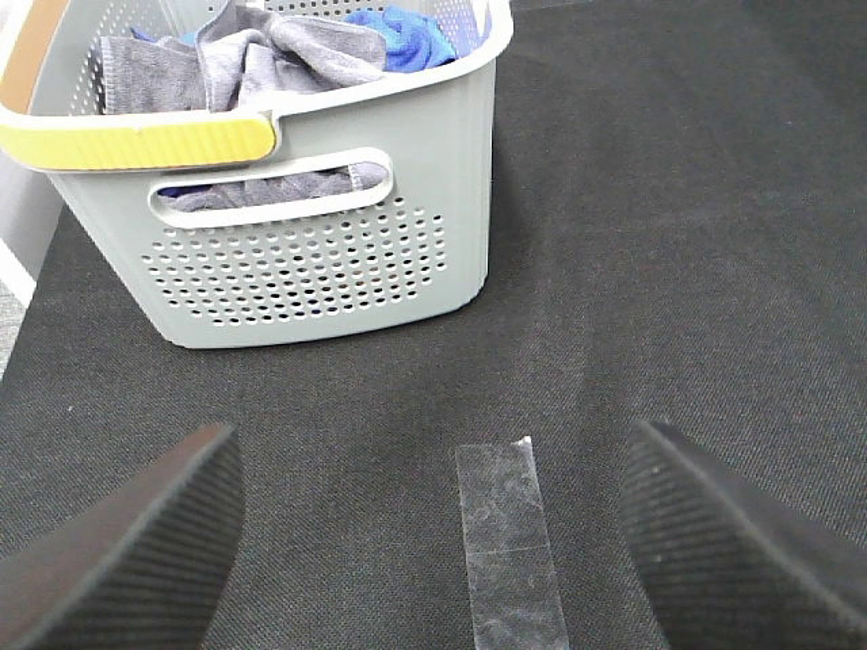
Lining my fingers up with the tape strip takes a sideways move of 4.3 cm to the right.
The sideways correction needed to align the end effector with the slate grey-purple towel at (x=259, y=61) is 11.4 cm to the left.
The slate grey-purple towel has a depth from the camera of 47.0 cm.
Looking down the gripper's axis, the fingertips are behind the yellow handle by 20.5 cm.
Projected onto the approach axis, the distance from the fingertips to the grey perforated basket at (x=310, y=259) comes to 26.1 cm.
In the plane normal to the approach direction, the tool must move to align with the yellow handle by 12.8 cm to the left and 3.2 cm up.
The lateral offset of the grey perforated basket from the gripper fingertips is 6.4 cm to the left.
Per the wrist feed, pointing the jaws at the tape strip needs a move down.
